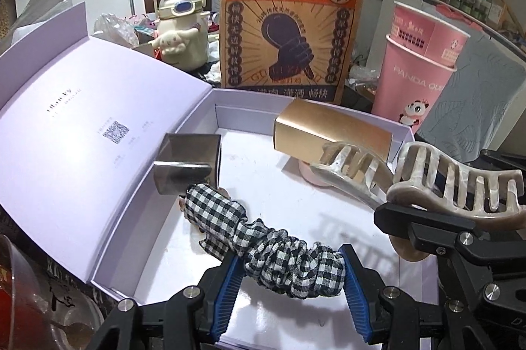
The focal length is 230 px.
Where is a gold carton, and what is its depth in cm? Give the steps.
Position in the image: (307, 124)
Endpoints: (274, 123), (388, 152)
Size in the image = sqrt((388 - 274)^2 + (152 - 123)^2) = 118 px
Actual size: about 10.0 cm
Depth = focal length * actual size / size in the image = 230 * 10.0 / 118 = 19.5 cm
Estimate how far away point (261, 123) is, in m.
0.254
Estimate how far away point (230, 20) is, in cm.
17.8
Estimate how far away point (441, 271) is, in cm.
18.2
